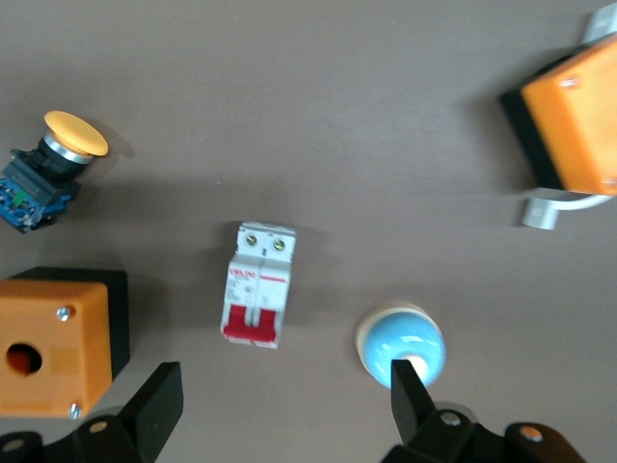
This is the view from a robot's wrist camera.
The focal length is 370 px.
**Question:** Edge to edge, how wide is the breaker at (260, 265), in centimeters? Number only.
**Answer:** 3.6

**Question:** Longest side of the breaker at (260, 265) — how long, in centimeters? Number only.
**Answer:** 7.4

